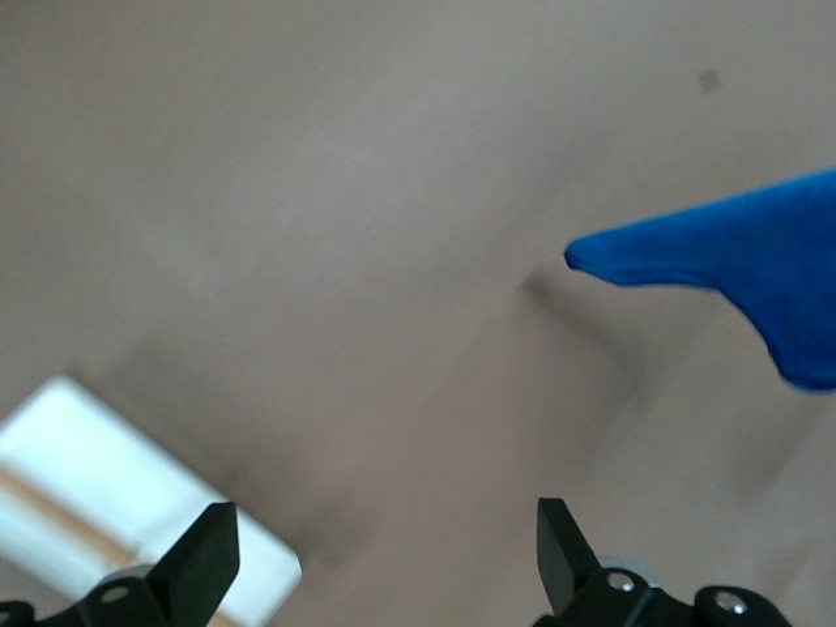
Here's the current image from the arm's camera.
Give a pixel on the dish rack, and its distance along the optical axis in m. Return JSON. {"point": null, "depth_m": null}
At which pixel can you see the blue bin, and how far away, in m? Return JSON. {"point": null, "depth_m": null}
Work out how much the end effector should move sideways and vertically to point at the towel near column 745, row 261. Report lengths in m. Return JSON. Count right and down as positive. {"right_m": 0.233, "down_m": -0.085}
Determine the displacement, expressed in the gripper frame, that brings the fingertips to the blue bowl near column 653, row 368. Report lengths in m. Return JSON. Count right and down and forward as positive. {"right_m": null, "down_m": null, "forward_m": null}
